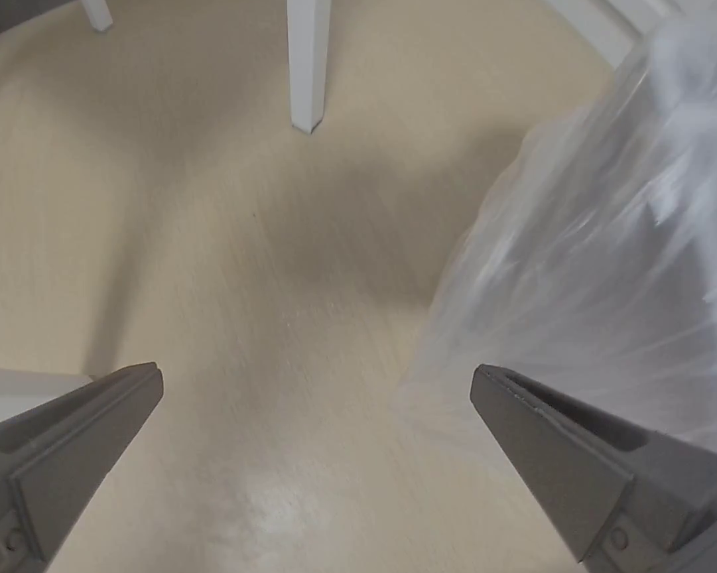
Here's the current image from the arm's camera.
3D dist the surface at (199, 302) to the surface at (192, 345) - 37 mm
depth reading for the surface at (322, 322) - 288 mm
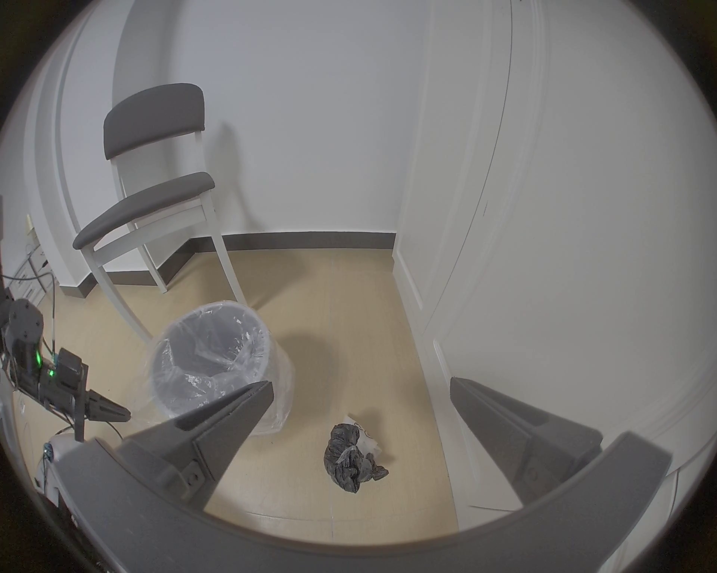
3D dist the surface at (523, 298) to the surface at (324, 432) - 460 mm
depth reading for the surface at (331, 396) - 445 mm
